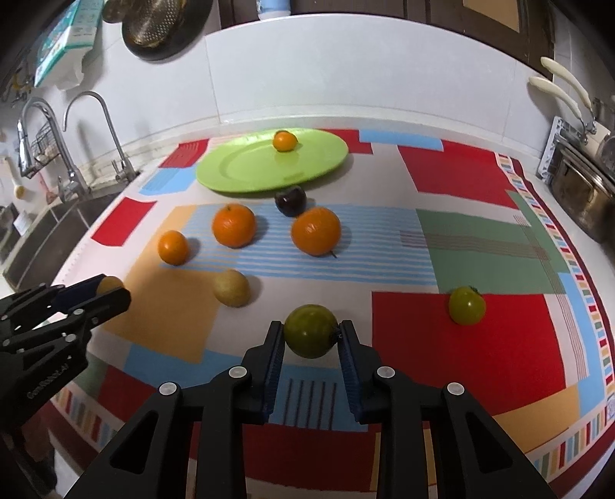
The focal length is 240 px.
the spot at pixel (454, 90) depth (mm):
281
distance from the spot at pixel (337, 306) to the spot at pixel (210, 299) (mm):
98
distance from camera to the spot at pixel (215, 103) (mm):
360
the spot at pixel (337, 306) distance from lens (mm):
164
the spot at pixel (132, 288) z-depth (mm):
182
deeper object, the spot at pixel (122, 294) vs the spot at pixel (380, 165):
spot at pixel (380, 165)
